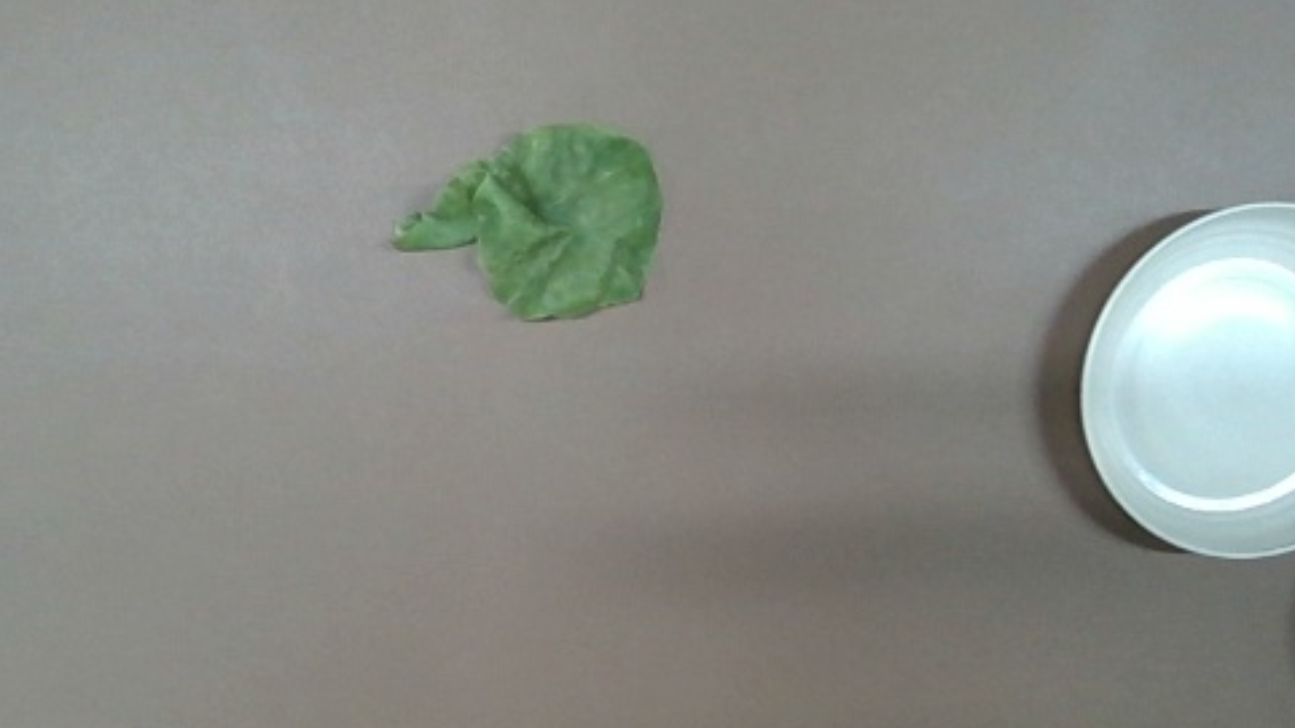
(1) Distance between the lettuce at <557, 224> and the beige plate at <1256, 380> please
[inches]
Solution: 16.0 in
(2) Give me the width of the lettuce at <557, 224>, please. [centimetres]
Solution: 11.1 cm
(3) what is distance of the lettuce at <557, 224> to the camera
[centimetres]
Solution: 56.1 cm
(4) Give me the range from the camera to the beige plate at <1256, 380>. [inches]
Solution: 23.1 in
